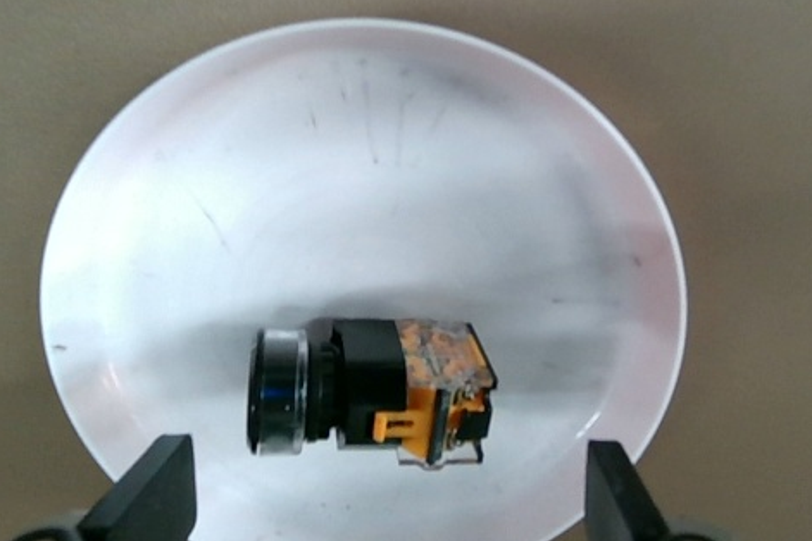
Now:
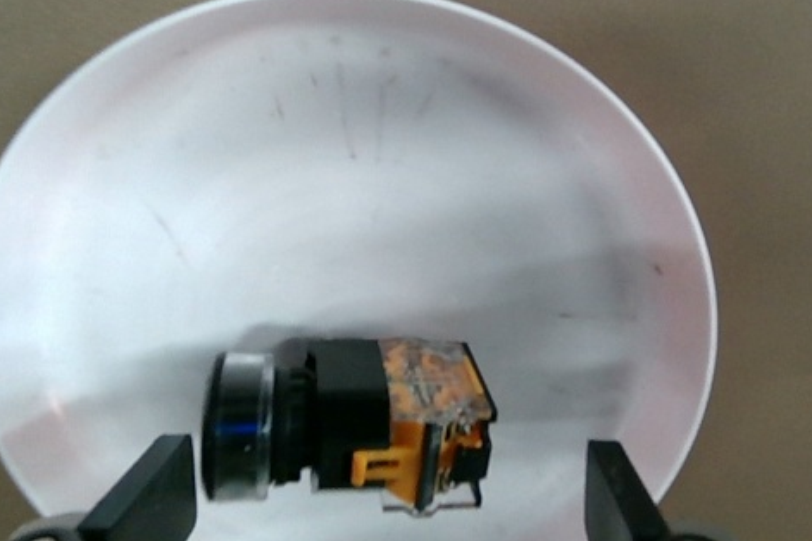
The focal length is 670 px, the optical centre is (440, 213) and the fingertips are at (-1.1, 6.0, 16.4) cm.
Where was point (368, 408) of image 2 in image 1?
[387, 377]
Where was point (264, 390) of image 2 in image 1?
[300, 360]
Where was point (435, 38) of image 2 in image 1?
[448, 61]
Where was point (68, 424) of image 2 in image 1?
[122, 390]
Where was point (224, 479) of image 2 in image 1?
[268, 434]
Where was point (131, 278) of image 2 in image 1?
[181, 263]
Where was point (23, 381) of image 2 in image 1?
[87, 352]
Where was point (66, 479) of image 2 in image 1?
[120, 437]
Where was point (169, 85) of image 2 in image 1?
[220, 99]
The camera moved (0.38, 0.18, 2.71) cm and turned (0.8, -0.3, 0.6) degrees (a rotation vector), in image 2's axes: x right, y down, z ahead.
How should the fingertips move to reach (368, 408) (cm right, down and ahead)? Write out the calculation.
Match in image 1: (387, 377)
Lens distortion: small
With the camera's turn undone = (387, 377) rotated by (-0.8, 0.3, -0.6) degrees = (392, 387)
Shift in x = 392 - 368 = 24 px
Pixels from centre = 392 - 440 = -48 px
Depth = (focal length × move right - pixels from centre × move ahead) / shift = (670 × 0.38 - (-48) × 2.71) / 24 = (254.6 - (-130.08)) / 24 = 384.68 / 24 = 16.0 cm
Right of the camera = (x - centre x) × depth / focal length = (368 - 440) × 16.0 / 670 = -1.7 cm
Down from the camera = (y - centre y) × depth / focal length = (408 - 213) × 16.0 / 670 = 4.7 cm
Offset = (right, down, depth) - fingertips = (-1.7, 4.7, 16.0) - (-1.1, 6.0, 16.4) = (-0.6, -1.3, -0.4) cm
Between the fingers? maybe
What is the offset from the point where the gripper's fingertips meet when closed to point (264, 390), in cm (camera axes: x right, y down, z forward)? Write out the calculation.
Match in image 1: (300, 360)
Lens distortion: small
With the camera's turn undone = (300, 360) rotated by (-0.8, 0.3, -0.6) degrees = (305, 371)
Shift in x = 305 - 264 = 41 px
Pixels from centre = 305 - 440 = -135 px
Depth = (focal length × move right - pixels from centre × move ahead) / shift = (670 × 0.38 - (-135) × 2.71) / 41 = (254.6 - (-365.85)) / 41 = 620.45 / 41 = 15.1 cm
Right of the camera = (x - centre x) × depth / focal length = (264 - 440) × 15.1 / 670 = -4.0 cm
Down from the camera = (y - centre y) × depth / focal length = (390 - 213) × 15.1 / 670 = 4.0 cm
Offset = (right, down, depth) - fingertips = (-4.0, 4.0, 15.1) - (-1.1, 6.0, 16.4) = (-2.9, -2.0, -1.3) cm
Between the fingers? no
